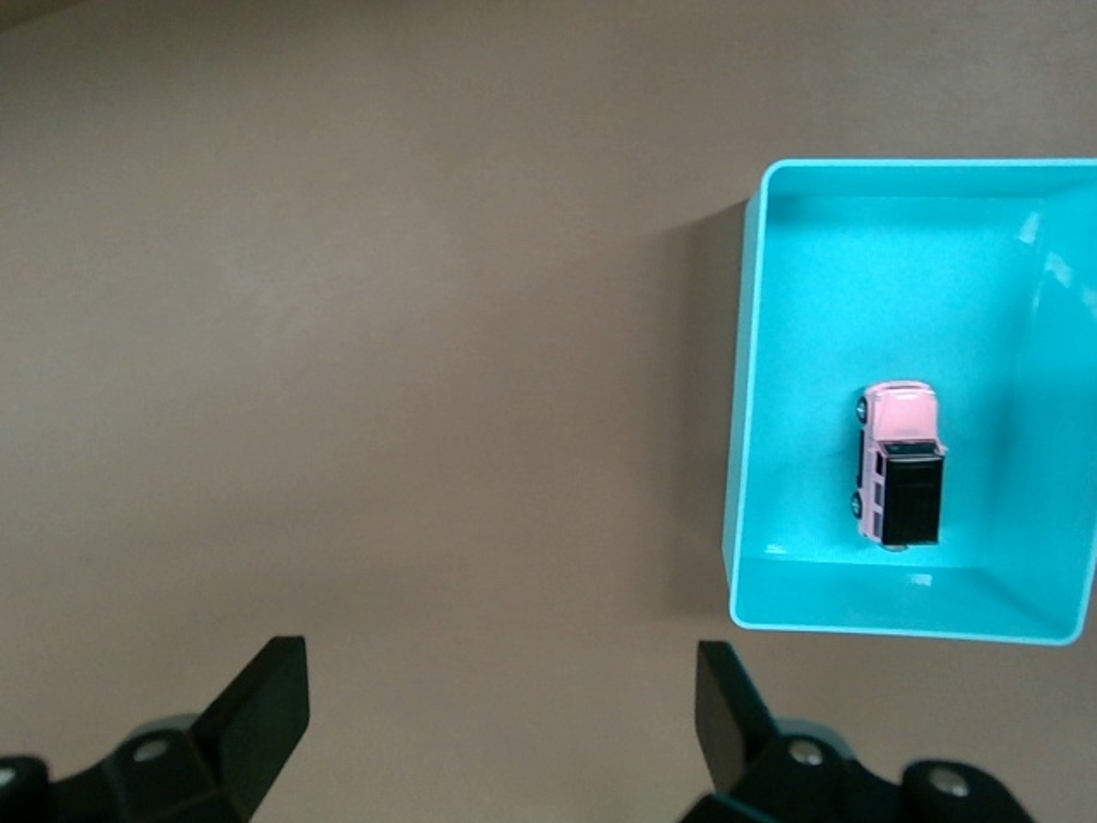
sensor-to-turquoise bin at (943,273) distance = 503mm
est. length of the pink jeep toy at (897,498) = 125mm
